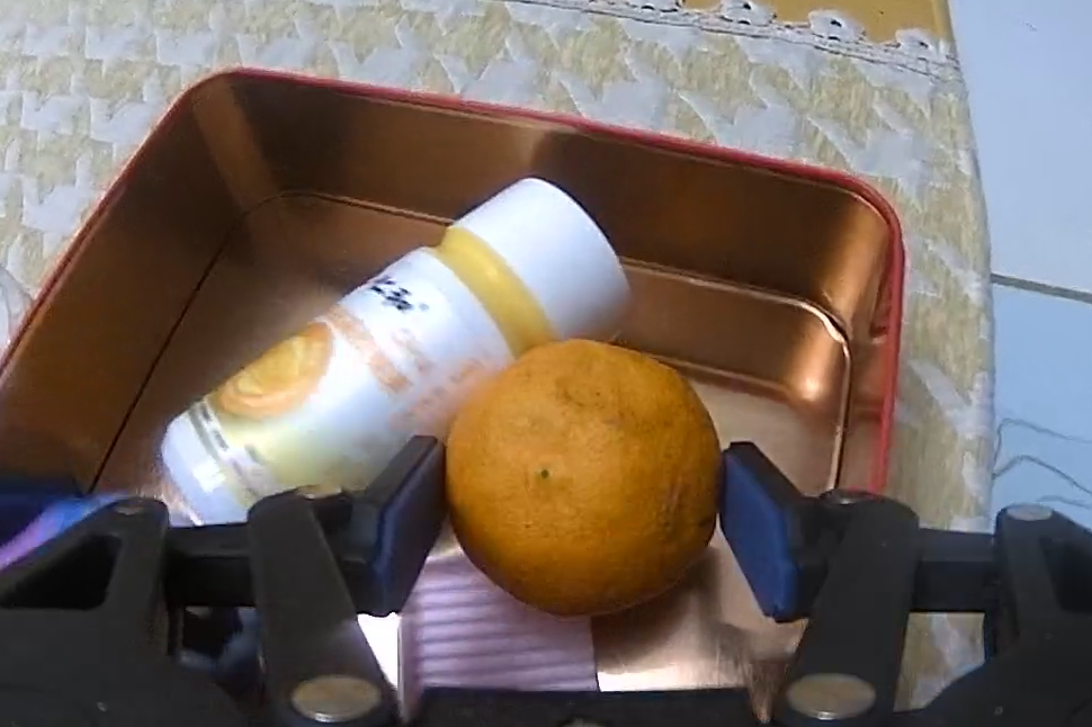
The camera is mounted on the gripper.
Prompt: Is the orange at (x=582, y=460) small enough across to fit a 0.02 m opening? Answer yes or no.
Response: no

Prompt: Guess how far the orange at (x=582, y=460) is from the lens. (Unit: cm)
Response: 12.7 cm

